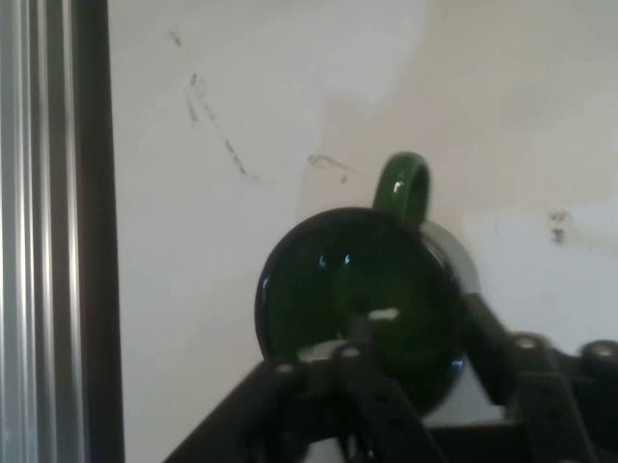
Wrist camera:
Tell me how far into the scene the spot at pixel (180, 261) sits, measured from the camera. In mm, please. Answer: Roughly 353 mm.
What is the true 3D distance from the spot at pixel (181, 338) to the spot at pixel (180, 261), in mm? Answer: Looks like 46 mm.
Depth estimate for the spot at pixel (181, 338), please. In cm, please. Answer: About 35.0 cm from the camera.
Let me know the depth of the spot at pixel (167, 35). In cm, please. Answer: Roughly 36.7 cm from the viewpoint.
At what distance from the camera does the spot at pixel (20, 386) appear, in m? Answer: Somewhere near 0.400 m.
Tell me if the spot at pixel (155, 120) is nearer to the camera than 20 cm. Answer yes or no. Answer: no
